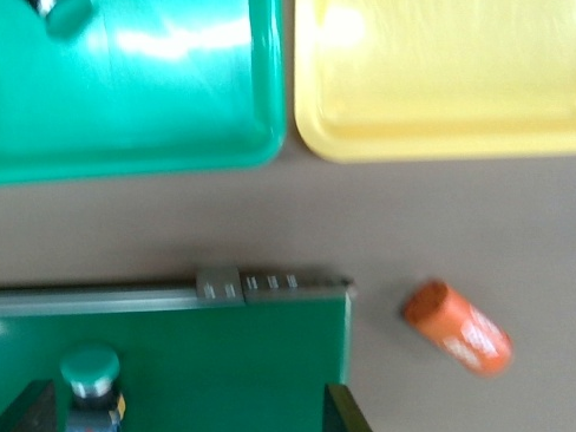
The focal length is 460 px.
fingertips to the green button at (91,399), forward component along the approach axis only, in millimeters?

Approximately 158 mm

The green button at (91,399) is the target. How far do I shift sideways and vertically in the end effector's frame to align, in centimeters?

Left by 8.3 cm and down by 8.3 cm

